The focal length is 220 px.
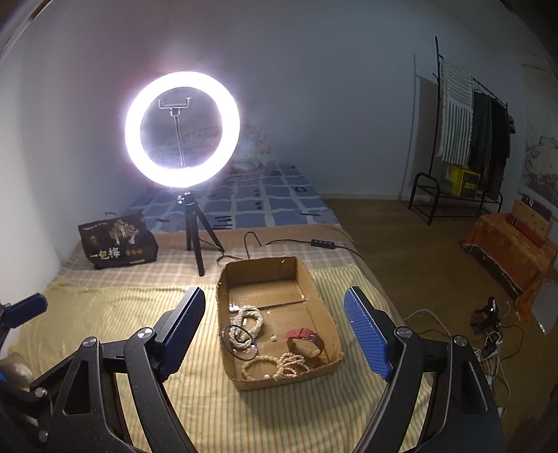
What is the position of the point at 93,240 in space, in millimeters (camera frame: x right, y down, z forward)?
(-516, 24, 451)

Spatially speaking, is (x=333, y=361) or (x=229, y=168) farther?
(x=229, y=168)

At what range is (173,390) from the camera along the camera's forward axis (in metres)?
0.244

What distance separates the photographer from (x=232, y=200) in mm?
969

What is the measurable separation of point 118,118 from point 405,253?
1804 mm

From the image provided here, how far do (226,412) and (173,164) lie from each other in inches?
18.94

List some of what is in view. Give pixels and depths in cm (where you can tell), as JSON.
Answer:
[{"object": "white pearl necklace", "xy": [246, 322]}, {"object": "shallow cardboard box", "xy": [307, 278], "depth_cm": 41.6}, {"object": "red watch", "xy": [307, 340]}, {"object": "small tripod", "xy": [192, 223], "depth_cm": 49.1}, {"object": "small loose bead", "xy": [274, 338], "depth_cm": 34.3}, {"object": "black printed bag", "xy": [116, 242], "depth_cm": 48.0}]

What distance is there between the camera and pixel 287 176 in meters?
1.352

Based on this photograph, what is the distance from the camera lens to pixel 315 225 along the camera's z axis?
73.3 centimetres

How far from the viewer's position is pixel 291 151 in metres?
1.662

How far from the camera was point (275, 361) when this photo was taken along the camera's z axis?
11.79 inches

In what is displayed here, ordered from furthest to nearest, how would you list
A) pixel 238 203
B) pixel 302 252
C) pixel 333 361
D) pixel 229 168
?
pixel 229 168, pixel 238 203, pixel 302 252, pixel 333 361

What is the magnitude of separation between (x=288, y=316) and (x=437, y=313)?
813 millimetres

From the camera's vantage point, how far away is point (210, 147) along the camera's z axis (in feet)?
1.372

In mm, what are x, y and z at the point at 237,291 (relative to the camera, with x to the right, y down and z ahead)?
(-80, 128, 446)

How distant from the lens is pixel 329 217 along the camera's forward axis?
0.815 metres

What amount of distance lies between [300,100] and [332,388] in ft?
5.766

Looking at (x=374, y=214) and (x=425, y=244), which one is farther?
(x=374, y=214)
